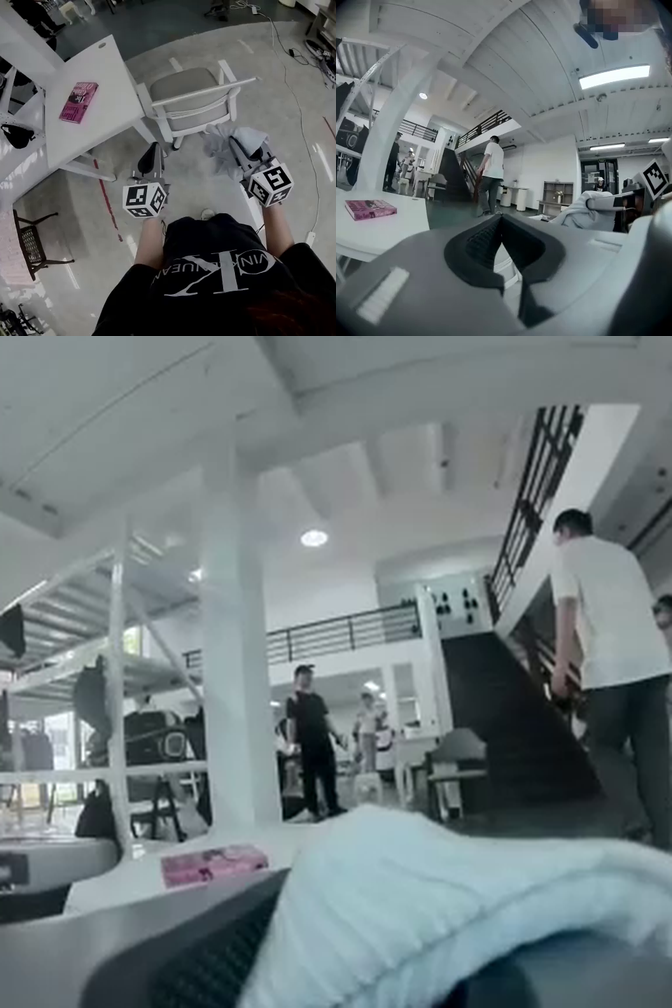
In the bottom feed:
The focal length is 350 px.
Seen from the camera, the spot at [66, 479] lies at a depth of 72 inches.
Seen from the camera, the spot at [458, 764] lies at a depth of 116 inches.
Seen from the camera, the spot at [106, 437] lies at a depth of 65 inches.
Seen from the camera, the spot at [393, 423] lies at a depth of 66 inches.
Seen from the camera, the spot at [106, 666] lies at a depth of 43 inches.
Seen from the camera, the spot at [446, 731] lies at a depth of 120 inches.
